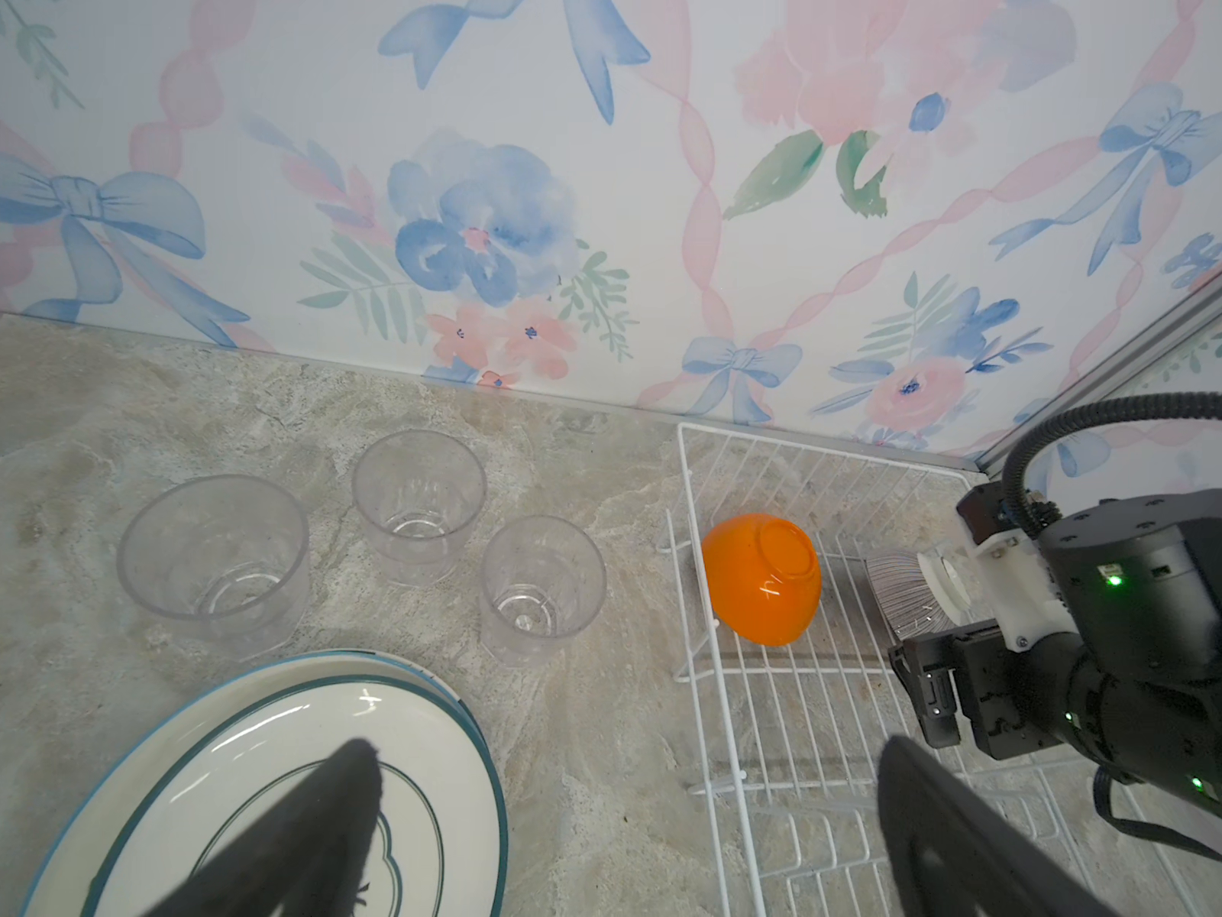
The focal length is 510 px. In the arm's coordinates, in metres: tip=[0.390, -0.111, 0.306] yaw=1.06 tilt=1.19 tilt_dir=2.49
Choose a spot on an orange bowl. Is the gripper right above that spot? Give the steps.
Orange bowl: at (760, 562)
Spot straight below the gripper: (467, 878)
Error right in the image ≈ 0.195 m
Error up in the image ≈ 0.198 m
Image right, in the arm's axes = (cos(yaw), sin(yaw)) = (cos(1.06), sin(1.06)) = (0.489, 0.872)
Image up, in the arm's axes = (-sin(yaw), cos(yaw)) = (-0.872, 0.489)
Move = error right · image right + error up · image up = 0.195 · (0.489, 0.872) + 0.198 · (-0.872, 0.489) = (-0.077, 0.267) m
Goal = tip + move = (0.390, -0.111) + (-0.077, 0.267) = (0.313, 0.156) m
Distance to move = √((-0.077)² + 0.267²) = 0.278 m
Lined up (within 0.02 m)? 0.278 ≥ 0.02, so no
